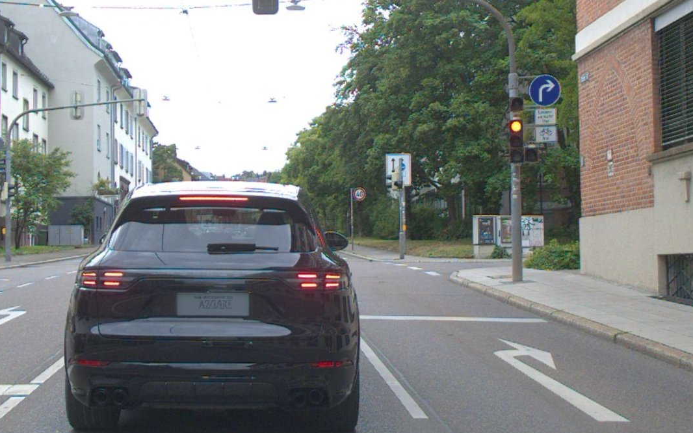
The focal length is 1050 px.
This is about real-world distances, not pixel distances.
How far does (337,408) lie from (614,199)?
13.9m

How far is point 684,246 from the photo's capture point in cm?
1644

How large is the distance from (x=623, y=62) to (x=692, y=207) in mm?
3849

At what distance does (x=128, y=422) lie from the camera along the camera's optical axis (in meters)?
7.06

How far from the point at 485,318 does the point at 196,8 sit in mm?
16381

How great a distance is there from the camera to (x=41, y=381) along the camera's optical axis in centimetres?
902

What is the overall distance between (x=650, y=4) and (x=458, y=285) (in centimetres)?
669

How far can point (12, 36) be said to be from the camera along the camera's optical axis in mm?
62962

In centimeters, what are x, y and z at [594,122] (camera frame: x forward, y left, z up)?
(2063, -479, 173)

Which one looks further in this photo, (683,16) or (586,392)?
(683,16)

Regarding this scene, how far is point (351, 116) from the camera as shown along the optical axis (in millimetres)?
57211

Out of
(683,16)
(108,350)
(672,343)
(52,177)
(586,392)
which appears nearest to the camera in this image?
(108,350)

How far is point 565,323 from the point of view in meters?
14.7

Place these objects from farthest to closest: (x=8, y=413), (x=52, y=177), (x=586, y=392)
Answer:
1. (x=52, y=177)
2. (x=586, y=392)
3. (x=8, y=413)

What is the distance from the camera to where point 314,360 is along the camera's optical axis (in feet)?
21.4

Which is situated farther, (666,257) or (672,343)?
(666,257)

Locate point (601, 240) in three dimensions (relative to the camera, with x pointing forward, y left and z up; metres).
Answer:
(20.23, -4.82, -0.43)

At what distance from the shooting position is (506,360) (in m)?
10.9

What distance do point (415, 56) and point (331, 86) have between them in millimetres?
20002

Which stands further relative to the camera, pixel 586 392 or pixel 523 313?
pixel 523 313

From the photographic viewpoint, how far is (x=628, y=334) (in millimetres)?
12575

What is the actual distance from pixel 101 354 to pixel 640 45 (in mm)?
13962

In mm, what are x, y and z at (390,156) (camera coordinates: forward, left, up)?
(43180, -1792, 2357)
